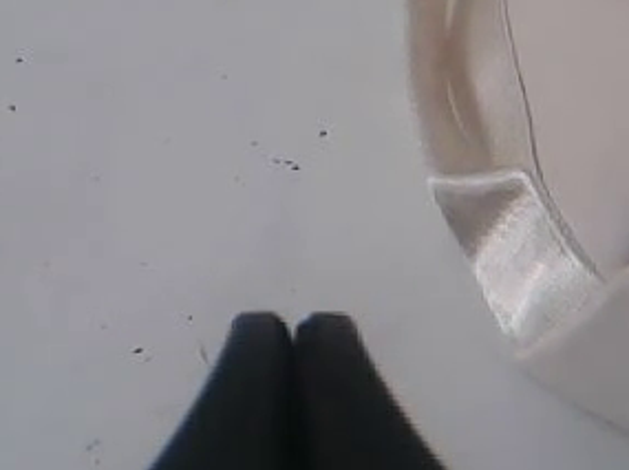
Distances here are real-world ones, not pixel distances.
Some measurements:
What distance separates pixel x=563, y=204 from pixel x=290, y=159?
10.1 centimeters.
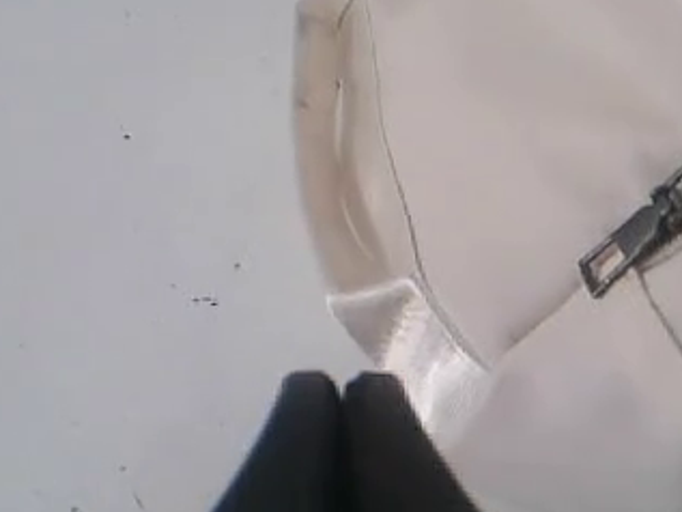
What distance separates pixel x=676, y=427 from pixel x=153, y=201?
21.8 centimeters.
